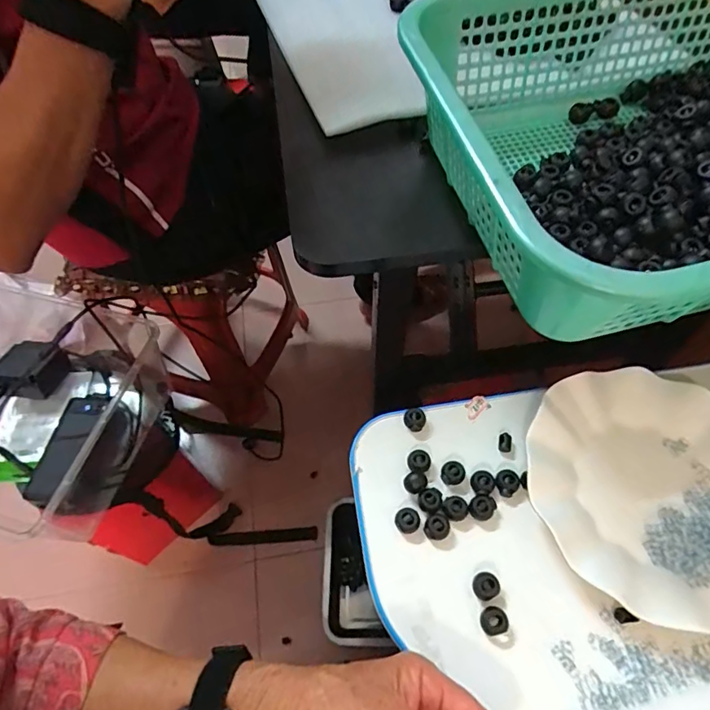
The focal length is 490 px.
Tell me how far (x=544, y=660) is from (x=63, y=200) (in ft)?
1.631

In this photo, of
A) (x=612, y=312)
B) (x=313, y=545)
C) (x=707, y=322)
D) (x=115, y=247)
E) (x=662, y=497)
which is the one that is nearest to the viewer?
(x=612, y=312)

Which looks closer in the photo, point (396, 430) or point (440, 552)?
point (440, 552)

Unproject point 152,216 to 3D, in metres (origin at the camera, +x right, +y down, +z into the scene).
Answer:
(-0.262, -0.180, 0.640)

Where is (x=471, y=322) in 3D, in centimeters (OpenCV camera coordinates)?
(13.4, -3.7, 56.9)

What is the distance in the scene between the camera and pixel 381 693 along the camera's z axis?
27.0 centimetres

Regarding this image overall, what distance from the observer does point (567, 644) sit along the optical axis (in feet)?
1.052

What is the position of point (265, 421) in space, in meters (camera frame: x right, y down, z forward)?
(-0.201, 0.148, 1.105)

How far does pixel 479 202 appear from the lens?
1.116 ft

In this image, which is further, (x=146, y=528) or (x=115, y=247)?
(x=146, y=528)

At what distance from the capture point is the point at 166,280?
75.1 cm

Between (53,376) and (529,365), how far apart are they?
71.4 centimetres

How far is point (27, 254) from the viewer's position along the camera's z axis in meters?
0.436

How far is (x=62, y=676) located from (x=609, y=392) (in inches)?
16.74

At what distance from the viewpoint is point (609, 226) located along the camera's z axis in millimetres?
353

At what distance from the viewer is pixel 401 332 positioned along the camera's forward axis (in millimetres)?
565

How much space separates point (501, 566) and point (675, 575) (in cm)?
11.3

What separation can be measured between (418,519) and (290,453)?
2.458 feet

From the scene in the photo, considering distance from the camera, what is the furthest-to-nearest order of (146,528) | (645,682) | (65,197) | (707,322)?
(146,528)
(707,322)
(65,197)
(645,682)

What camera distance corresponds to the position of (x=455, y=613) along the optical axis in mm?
332

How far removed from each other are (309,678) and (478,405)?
0.233 meters

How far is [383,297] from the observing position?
1.750ft

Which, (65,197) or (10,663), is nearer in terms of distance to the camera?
(10,663)
